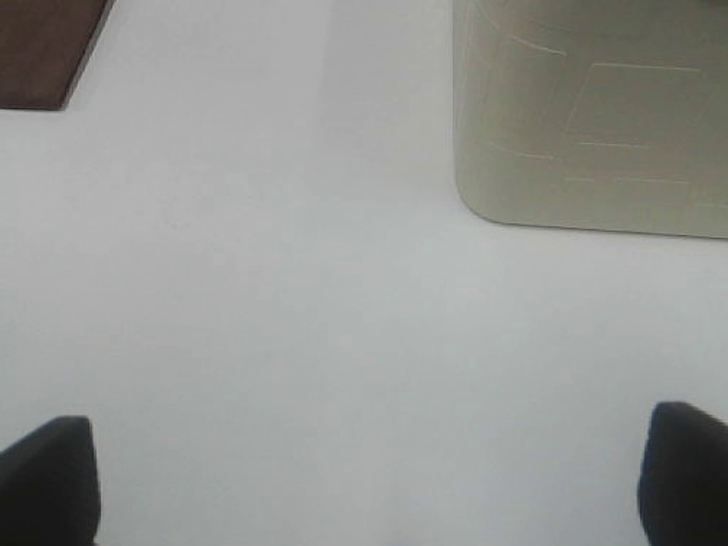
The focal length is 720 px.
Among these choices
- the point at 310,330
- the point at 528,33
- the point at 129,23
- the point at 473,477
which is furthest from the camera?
the point at 129,23

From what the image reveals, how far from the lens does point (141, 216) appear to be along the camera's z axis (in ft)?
1.385

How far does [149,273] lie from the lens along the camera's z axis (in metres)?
0.400

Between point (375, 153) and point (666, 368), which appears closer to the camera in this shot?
point (666, 368)

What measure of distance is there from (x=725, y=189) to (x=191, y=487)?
0.303 meters

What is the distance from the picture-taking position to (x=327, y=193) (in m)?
0.435

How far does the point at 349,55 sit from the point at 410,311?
0.697 feet

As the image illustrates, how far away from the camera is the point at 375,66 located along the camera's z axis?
1.642 ft

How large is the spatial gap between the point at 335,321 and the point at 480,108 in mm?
133

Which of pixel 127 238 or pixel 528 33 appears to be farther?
pixel 127 238

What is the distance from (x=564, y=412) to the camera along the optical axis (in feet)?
1.173

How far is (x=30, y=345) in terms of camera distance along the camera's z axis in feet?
1.226

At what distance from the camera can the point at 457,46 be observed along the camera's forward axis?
0.451 meters

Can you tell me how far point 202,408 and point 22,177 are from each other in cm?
19.5

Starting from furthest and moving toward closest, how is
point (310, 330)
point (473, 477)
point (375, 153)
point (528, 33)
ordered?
point (375, 153) → point (310, 330) → point (473, 477) → point (528, 33)

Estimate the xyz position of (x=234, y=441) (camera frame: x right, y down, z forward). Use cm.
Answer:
(-6.2, 8.1, 34.6)

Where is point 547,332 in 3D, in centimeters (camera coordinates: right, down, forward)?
(9.7, 3.1, 38.3)

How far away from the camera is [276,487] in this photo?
0.334m

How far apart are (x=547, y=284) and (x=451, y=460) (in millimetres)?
117

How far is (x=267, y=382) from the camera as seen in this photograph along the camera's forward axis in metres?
0.364

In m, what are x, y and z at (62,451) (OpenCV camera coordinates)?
(-0.044, 0.026, 0.106)

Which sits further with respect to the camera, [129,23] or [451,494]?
[129,23]

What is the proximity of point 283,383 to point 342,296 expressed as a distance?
0.198 ft
